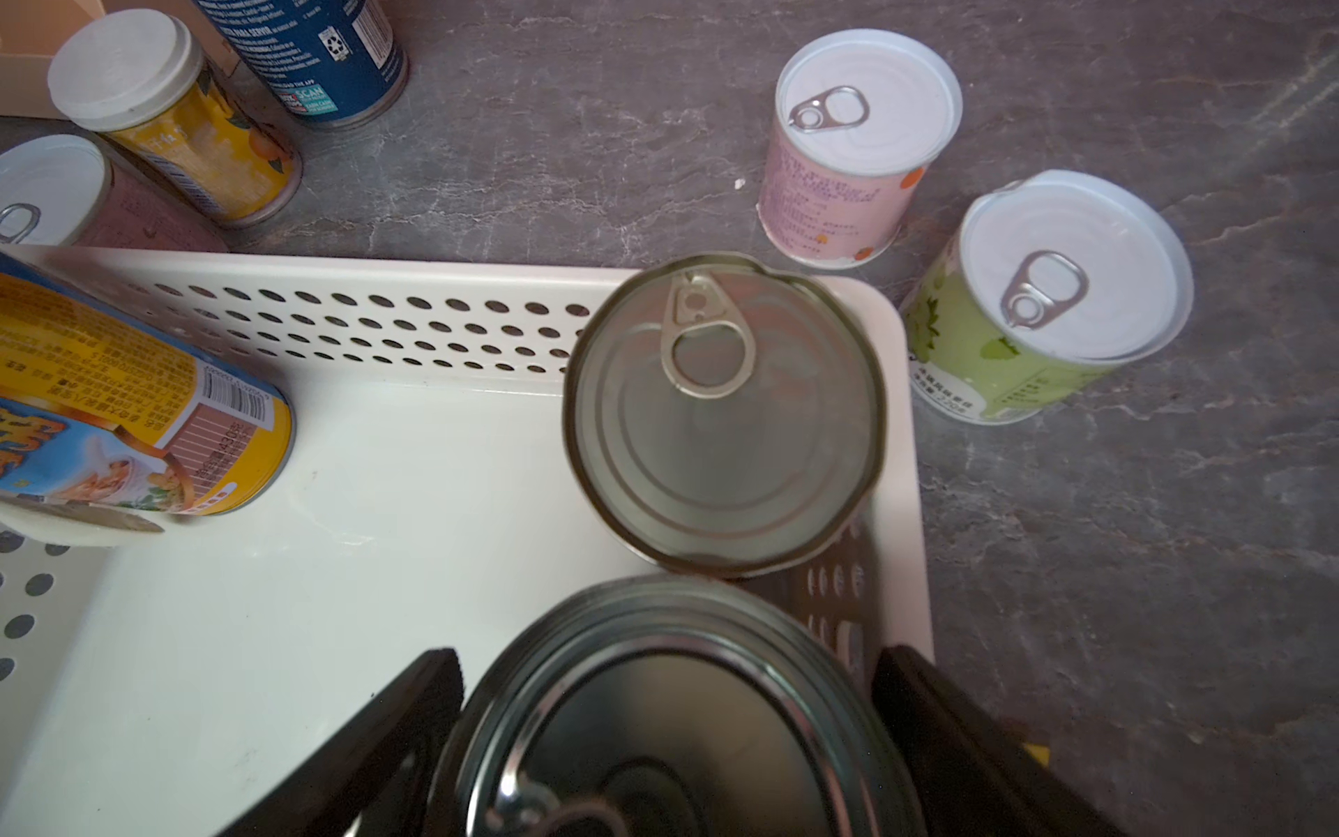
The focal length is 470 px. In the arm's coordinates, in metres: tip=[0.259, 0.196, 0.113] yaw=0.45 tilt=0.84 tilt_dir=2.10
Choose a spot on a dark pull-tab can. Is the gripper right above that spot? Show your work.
Dark pull-tab can: at (723, 413)
Where the gripper would land: (686, 643)
Gap right in the image: about 0.014 m
Gap up in the image: about 0.052 m
Image right, in the arm's axes = (cos(yaw), sin(yaw)) = (cos(0.45), sin(0.45)) = (0.900, 0.435)
Image up, in the arm's axes = (-sin(yaw), cos(yaw)) = (-0.435, 0.900)
Move = gap right * image right + gap up * image up = 0.014 * (0.900, 0.435) + 0.052 * (-0.435, 0.900) = (-0.010, 0.053) m
Target = tip + move = (0.259, 0.196) + (-0.010, 0.053) = (0.249, 0.249) m
Length of the move = sqrt((-0.010)^2 + 0.053^2) = 0.054 m
Lined up (within 0.02 m)? 0.054 >= 0.02, so no
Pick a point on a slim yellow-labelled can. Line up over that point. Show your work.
Slim yellow-labelled can: at (109, 406)
Where the gripper would land: (686, 643)
Gap right in the image: about -0.195 m
Gap up in the image: about 0.072 m
Image right, in the arm's axes = (cos(yaw), sin(yaw)) = (cos(0.45), sin(0.45)) = (0.900, 0.435)
Image up, in the arm's axes = (-sin(yaw), cos(yaw)) = (-0.435, 0.900)
Move = gap right * image right + gap up * image up = -0.195 * (0.900, 0.435) + 0.072 * (-0.435, 0.900) = (-0.207, -0.020) m
Target = tip + move = (0.259, 0.196) + (-0.207, -0.020) = (0.052, 0.176) m
Length of the move = sqrt((-0.207)^2 + (-0.020)^2) = 0.208 m
Lined up before the move (within 0.02 m)? 0.208 >= 0.02, so no
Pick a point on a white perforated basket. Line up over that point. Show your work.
White perforated basket: at (364, 319)
Where the gripper would land: (686, 643)
Gap right in the image: about -0.122 m
Gap up in the image: about 0.110 m
Image right, in the arm's axes = (cos(yaw), sin(yaw)) = (cos(0.45), sin(0.45)) = (0.900, 0.435)
Image up, in the arm's axes = (-sin(yaw), cos(yaw)) = (-0.435, 0.900)
Move = gap right * image right + gap up * image up = -0.122 * (0.900, 0.435) + 0.110 * (-0.435, 0.900) = (-0.158, 0.046) m
Target = tip + move = (0.259, 0.196) + (-0.158, 0.046) = (0.101, 0.242) m
Length of the move = sqrt((-0.158)^2 + 0.046^2) = 0.165 m
Lined up before the move (within 0.02 m)? 0.165 >= 0.02, so no
